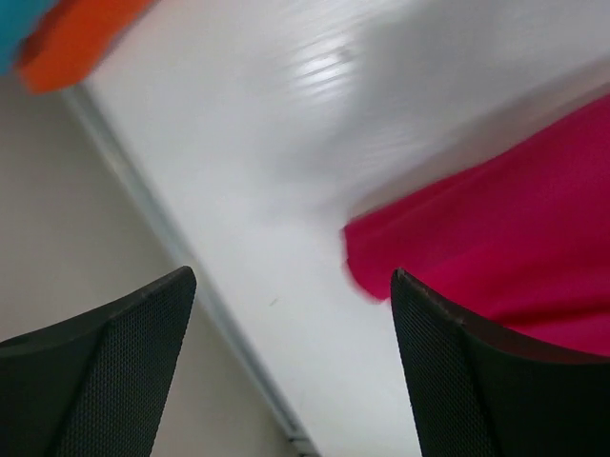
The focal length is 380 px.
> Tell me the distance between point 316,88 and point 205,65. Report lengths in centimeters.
6.3 cm
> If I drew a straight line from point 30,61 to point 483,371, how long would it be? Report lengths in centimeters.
24.9 cm
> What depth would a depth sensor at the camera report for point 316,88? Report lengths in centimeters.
18.6 cm
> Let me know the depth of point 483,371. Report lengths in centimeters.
7.2 cm
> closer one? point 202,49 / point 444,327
point 444,327
